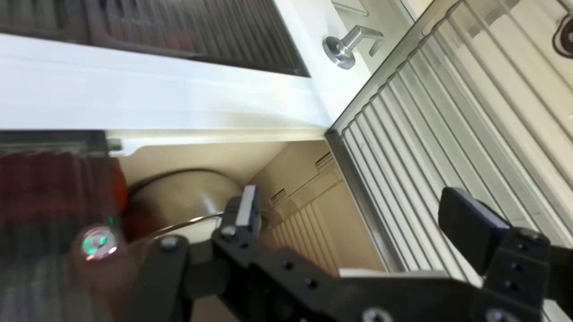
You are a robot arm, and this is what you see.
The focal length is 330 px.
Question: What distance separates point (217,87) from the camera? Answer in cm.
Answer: 24.3 centimetres

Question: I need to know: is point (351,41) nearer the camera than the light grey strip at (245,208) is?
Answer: no

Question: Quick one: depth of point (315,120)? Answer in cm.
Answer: 29.3 centimetres

